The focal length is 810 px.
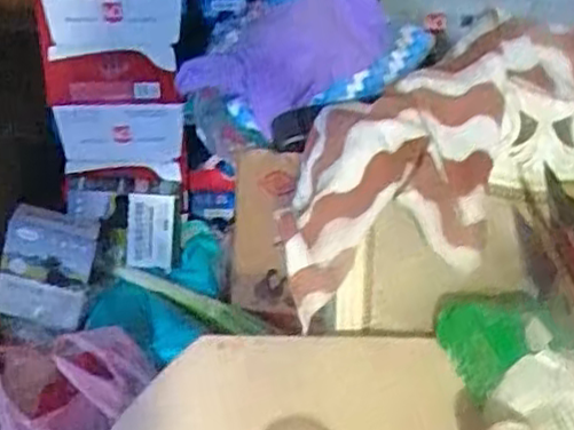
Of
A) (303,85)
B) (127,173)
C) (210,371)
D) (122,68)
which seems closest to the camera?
(210,371)

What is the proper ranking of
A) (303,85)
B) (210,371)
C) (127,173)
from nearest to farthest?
(210,371)
(303,85)
(127,173)

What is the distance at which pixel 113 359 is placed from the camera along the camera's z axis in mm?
1266

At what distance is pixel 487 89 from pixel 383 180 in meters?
0.141

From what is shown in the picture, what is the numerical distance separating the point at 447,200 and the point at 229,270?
66.3 cm

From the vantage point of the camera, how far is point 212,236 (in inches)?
58.45

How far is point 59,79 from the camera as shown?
145.3 cm

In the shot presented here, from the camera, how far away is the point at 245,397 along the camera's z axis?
75.7 centimetres

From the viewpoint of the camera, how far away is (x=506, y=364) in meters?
0.746

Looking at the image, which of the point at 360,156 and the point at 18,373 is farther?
the point at 18,373

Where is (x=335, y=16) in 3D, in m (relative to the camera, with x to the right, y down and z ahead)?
(0.075, -0.310, 1.256)

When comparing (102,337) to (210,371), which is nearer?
(210,371)

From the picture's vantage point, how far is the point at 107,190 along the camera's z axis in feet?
4.742

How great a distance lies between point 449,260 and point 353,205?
0.389 ft

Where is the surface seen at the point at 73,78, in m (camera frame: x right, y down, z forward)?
(-0.375, -0.241, 1.404)

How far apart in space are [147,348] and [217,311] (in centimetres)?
17.3

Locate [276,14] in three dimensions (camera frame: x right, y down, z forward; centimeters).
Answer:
(-1.6, -31.8, 127.3)

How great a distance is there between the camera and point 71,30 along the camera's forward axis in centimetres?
131.8

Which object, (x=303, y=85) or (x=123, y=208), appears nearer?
(x=303, y=85)

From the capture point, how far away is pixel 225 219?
5.351 ft

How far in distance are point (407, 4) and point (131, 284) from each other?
2.264 ft

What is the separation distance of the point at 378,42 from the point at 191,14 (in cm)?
30.9

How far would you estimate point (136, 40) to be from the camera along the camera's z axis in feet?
4.575
